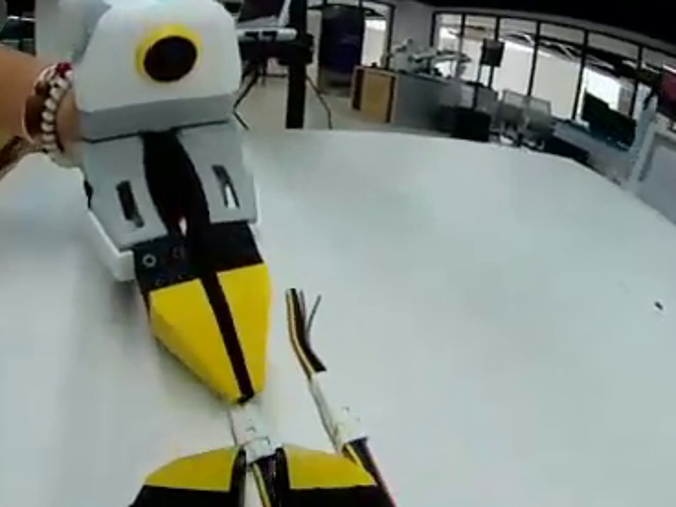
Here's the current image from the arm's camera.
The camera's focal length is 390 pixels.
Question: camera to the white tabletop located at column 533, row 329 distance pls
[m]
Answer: 0.217 m

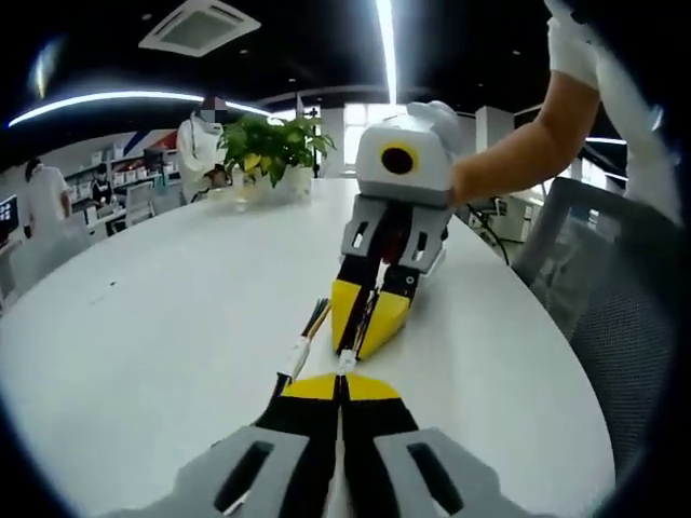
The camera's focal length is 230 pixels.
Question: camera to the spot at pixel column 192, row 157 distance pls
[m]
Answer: 1.089 m

